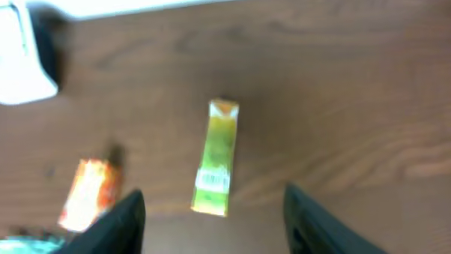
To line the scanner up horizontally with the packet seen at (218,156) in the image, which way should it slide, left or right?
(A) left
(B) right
B
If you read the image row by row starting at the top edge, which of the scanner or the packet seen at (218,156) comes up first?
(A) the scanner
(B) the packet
A
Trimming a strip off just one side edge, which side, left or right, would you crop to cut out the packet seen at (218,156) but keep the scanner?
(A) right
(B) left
A
